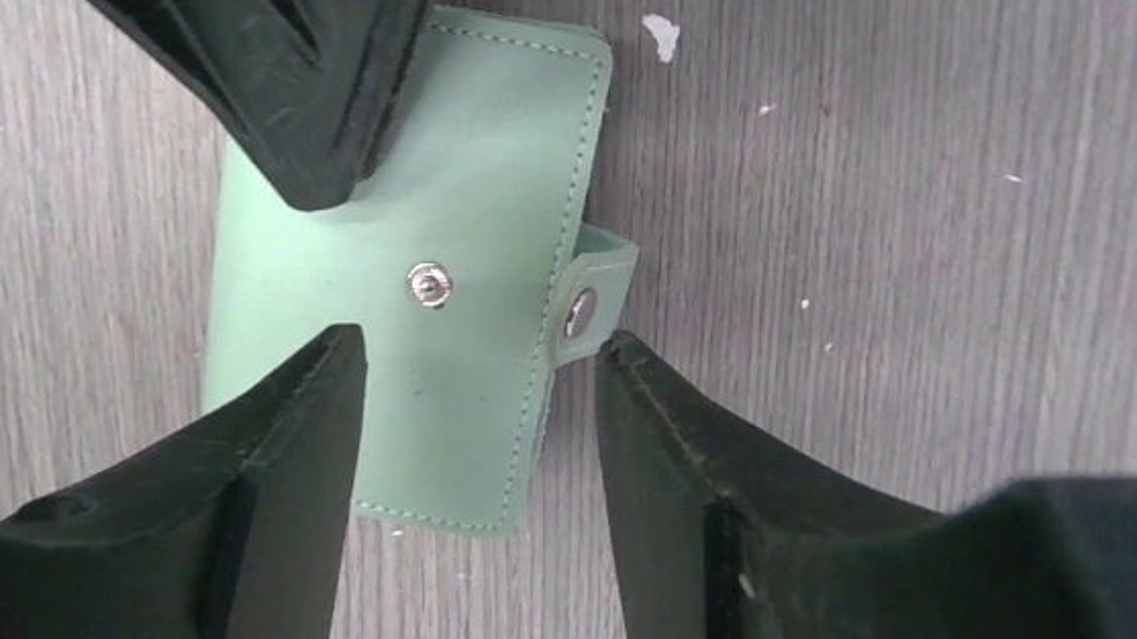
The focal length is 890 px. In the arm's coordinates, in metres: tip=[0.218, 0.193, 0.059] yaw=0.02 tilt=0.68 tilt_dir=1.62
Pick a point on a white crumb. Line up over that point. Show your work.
White crumb: at (658, 37)
Going straight down, the gripper lands at: (478, 310)
Error right in the image ~ 0.038 m
Error up in the image ~ 0.052 m
Image right, in the arm's axes = (cos(yaw), sin(yaw)) = (cos(0.02), sin(0.02)) = (1.000, 0.020)
Image up, in the arm's axes = (-sin(yaw), cos(yaw)) = (-0.020, 1.000)
Move = error right * image right + error up * image up = 0.038 * (1.000, 0.020) + 0.052 * (-0.020, 1.000) = (0.037, 0.053) m
New position = tip + move = (0.218, 0.193) + (0.037, 0.053) = (0.255, 0.246) m
Distance to move = sqrt(0.037**2 + 0.053**2) = 0.065 m
Lined up before the move (within 0.02 m)? 0.065 >= 0.02, so no
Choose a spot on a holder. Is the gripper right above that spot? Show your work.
Holder: at (454, 231)
Going straight down, the gripper lands at: (478, 310)
Error right in the image ~ -0.005 m
Error up in the image ~ 0.015 m
Image right, in the arm's axes = (cos(yaw), sin(yaw)) = (cos(0.02), sin(0.02)) = (1.000, 0.020)
Image up, in the arm's axes = (-sin(yaw), cos(yaw)) = (-0.020, 1.000)
Move = error right * image right + error up * image up = -0.005 * (1.000, 0.020) + 0.015 * (-0.020, 1.000) = (-0.005, 0.015) m
New position = tip + move = (0.218, 0.193) + (-0.005, 0.015) = (0.213, 0.208) m
Distance to move = sqrt((-0.005)**2 + 0.015**2) = 0.016 m
Lined up (within 0.02 m)? 0.016 < 0.02, so yes
